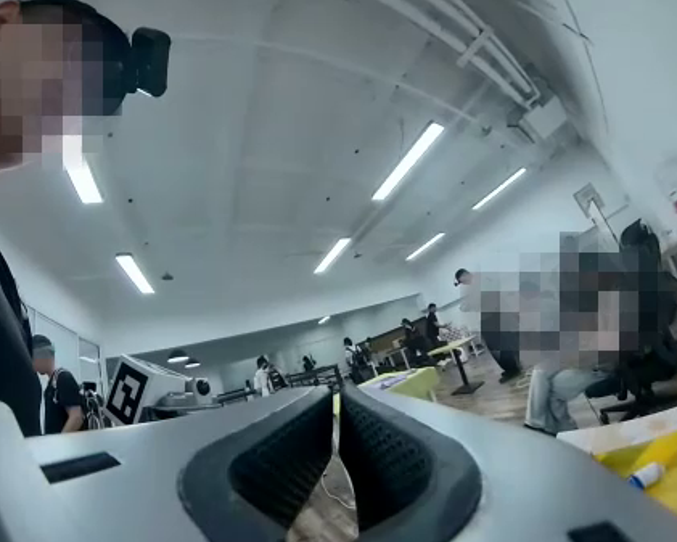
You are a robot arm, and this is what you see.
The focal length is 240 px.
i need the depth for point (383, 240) Depth: 5897 mm.
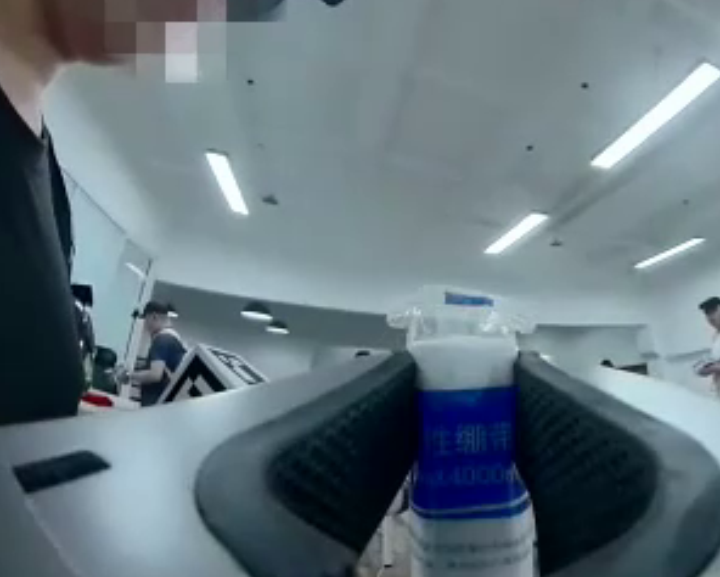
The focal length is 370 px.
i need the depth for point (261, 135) Depth: 4111 mm.
